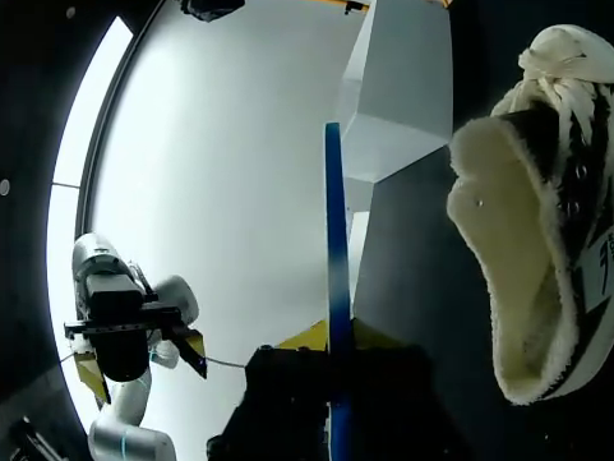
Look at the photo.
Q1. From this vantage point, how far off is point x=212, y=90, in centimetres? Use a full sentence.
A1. The estimated depth of point x=212, y=90 from the camera is 147.8 centimetres.

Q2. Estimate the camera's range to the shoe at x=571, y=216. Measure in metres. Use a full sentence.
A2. The shoe at x=571, y=216 lies at roughly 0.064 metres from the camera.

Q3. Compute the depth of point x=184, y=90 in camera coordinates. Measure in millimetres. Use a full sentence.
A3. Point x=184, y=90 lies at roughly 1479 millimetres from the camera.

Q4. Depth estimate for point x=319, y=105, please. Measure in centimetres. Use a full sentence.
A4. The camera sees point x=319, y=105 at a depth of 149.2 centimetres.

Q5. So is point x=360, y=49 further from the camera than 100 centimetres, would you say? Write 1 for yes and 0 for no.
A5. 0

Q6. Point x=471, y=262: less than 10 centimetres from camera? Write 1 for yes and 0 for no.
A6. 0

